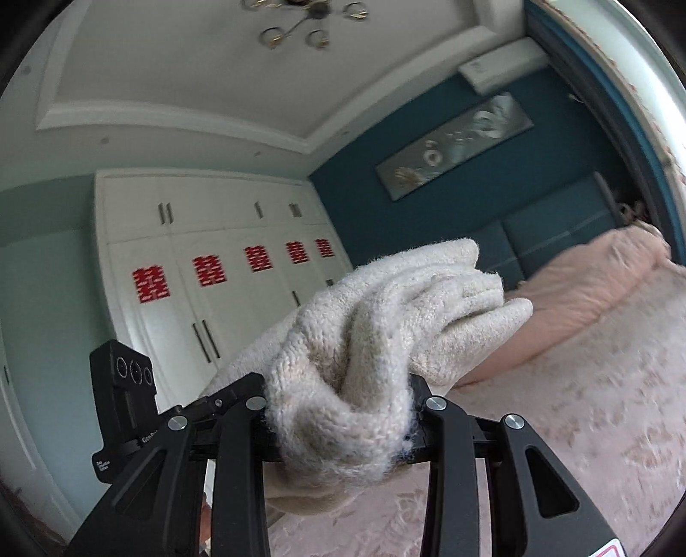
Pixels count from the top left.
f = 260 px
Depth of the point at x=443, y=181 from the viewer? Use a full sentence.
Answer: The scene depth at the point at x=443, y=181 is 6.3 ft.
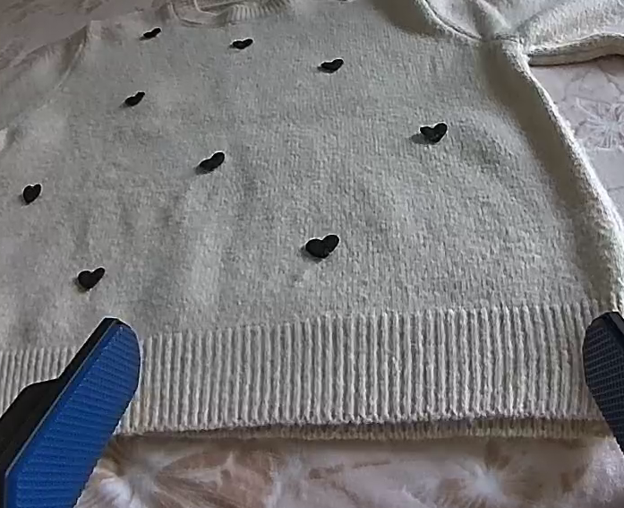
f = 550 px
Depth of the point at x=24, y=259 from the viewer? Use a full sentence.
Answer: The scene depth at the point at x=24, y=259 is 1.2 ft.
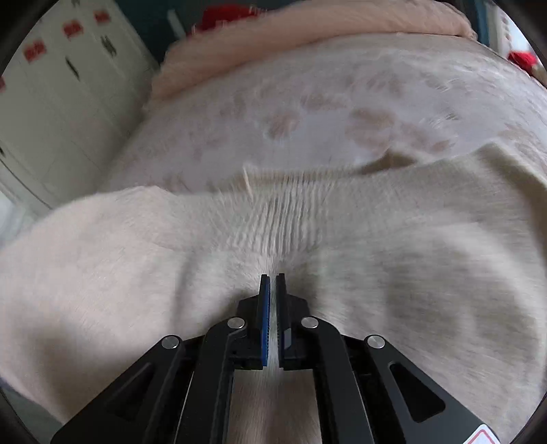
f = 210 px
Depth of the point at x=378, y=268 from the viewer? Use a full sentence.
Answer: The scene depth at the point at x=378, y=268 is 0.4 ft.
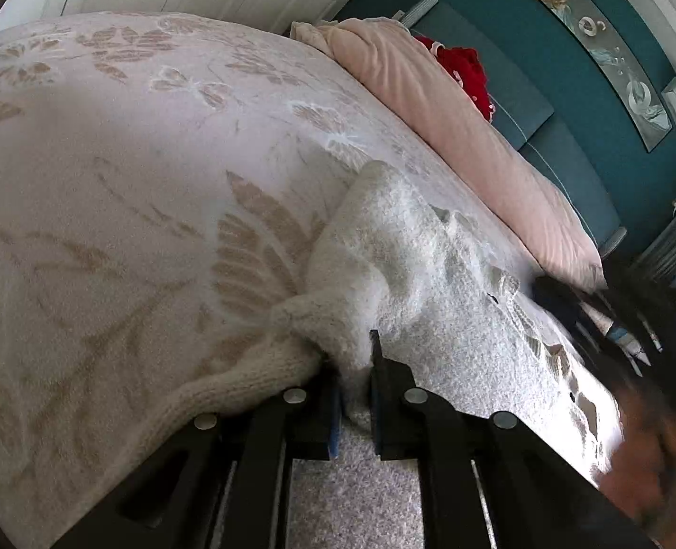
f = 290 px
Depth of the point at x=341, y=93 from the viewer? Use a full sentence.
Answer: The scene depth at the point at x=341, y=93 is 1.3 ft.
